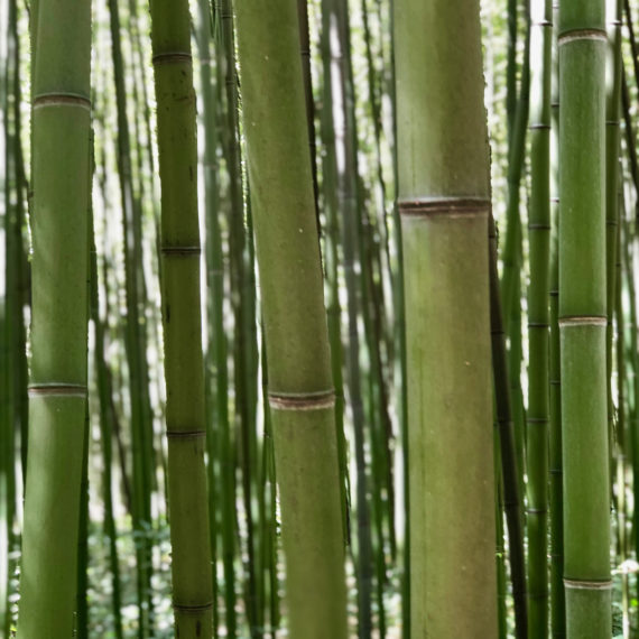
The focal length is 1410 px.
For a 0.13 metres opening, is the bamboo stalk with white powdery coating at (585, 318) narrow enough? yes
Camera distance of the bamboo stalk with white powdery coating at (585, 318)? Use metres. 2.78 metres
